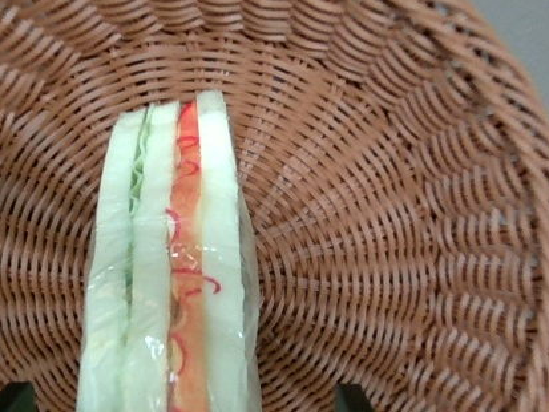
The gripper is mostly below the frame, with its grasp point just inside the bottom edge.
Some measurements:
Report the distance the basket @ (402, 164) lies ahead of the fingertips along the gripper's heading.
Roughly 7.9 centimeters.
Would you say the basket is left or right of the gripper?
It's right for the basket.
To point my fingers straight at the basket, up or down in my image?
Shift up, then it points at the basket.
